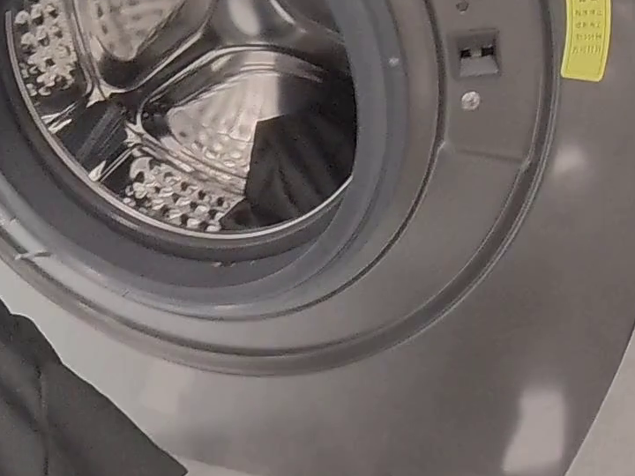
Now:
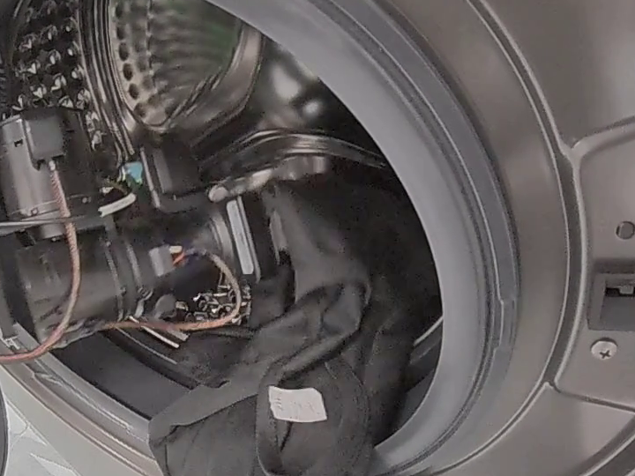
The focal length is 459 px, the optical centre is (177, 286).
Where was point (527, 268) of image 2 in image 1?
[406, 43]
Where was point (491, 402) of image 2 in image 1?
[403, 166]
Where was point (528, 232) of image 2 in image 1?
[402, 16]
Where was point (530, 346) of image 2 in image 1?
[421, 108]
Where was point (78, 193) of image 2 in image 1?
moved
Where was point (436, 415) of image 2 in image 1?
[364, 187]
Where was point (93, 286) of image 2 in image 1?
moved
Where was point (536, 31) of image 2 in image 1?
out of view
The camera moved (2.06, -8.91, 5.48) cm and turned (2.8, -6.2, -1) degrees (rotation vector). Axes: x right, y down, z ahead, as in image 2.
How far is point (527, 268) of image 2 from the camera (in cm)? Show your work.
Match in image 1: (406, 43)
Lens distortion: too large to triangulate
Depth by eye ~ 10.8 cm
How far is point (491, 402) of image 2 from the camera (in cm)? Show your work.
Match in image 1: (403, 166)
Lens distortion: too large to triangulate
Depth by eye ~ 14.3 cm
